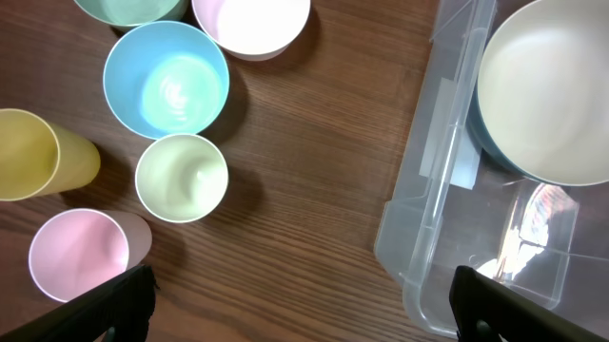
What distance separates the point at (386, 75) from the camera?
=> About 37.0 cm.
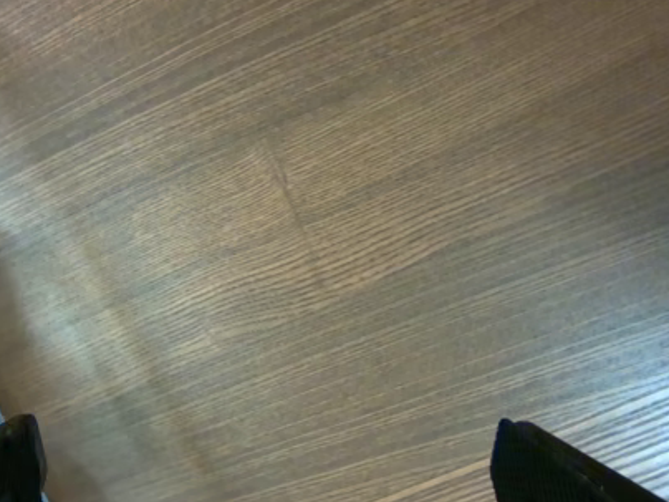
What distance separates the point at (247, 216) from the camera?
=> About 31.3 cm.
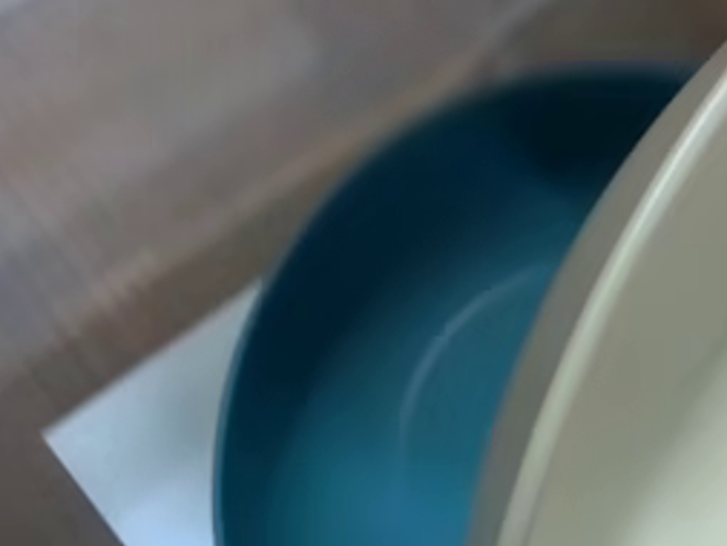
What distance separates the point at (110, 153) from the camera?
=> About 27.1 cm.
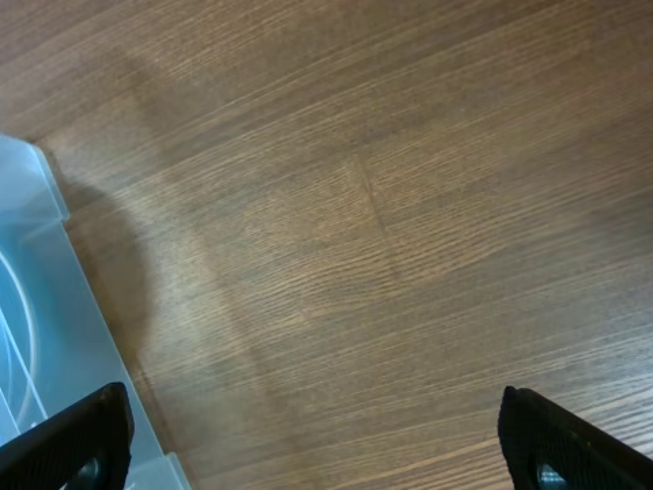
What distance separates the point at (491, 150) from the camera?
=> About 29.7 cm.
